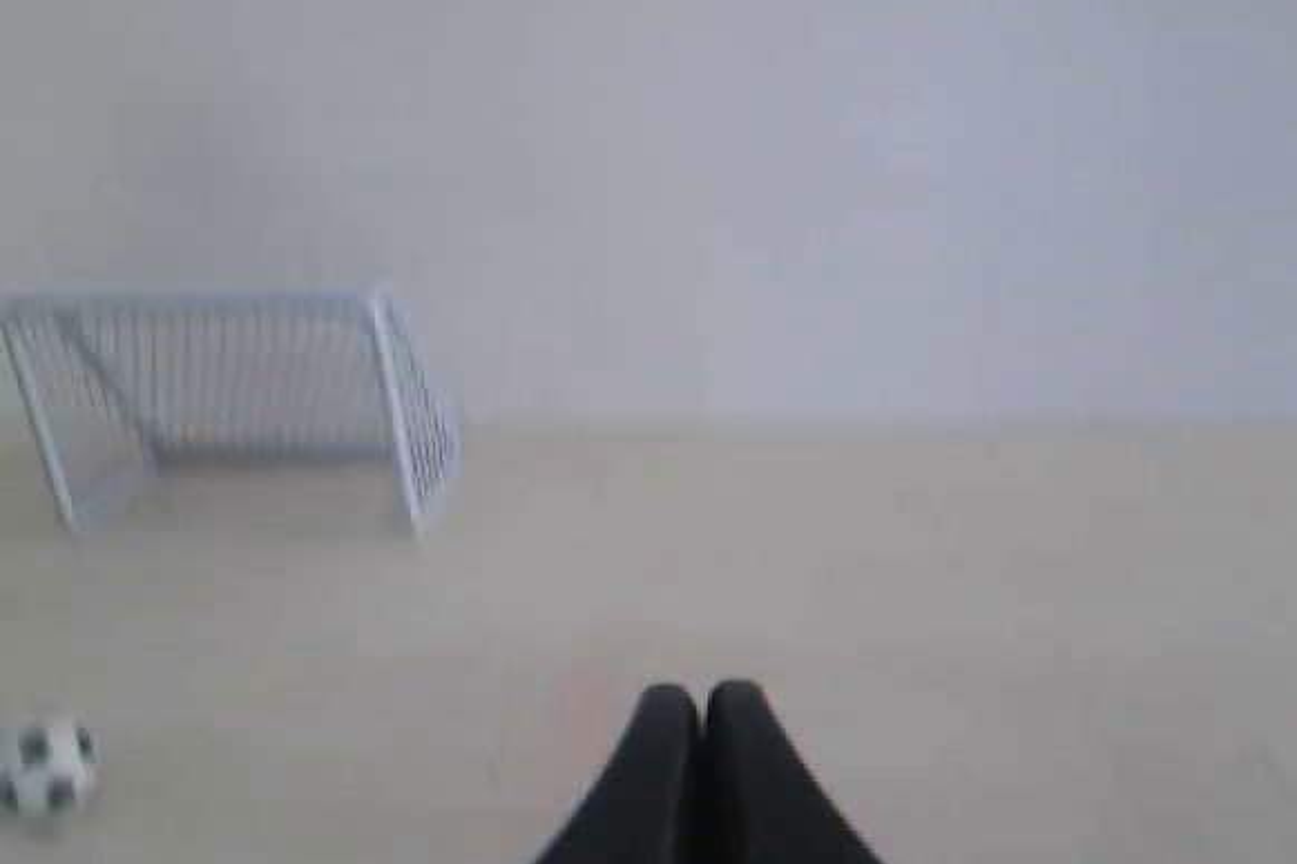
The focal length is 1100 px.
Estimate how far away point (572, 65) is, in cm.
60.2
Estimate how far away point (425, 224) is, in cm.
65.0
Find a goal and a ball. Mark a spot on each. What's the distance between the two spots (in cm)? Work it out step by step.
Goal: pixel (235, 405), depth ≈ 68.5 cm
Ball: pixel (45, 769), depth ≈ 42.8 cm
Offset in the image plane ≈ 16.0 cm
Depth offset = 68.5 − 42.8 = 25.7 cm
Straight-line distance = √(offset in the image plane² + depth offset²) = √(16.0² + 25.7²) = 30.3 cm
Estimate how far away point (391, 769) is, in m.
0.437
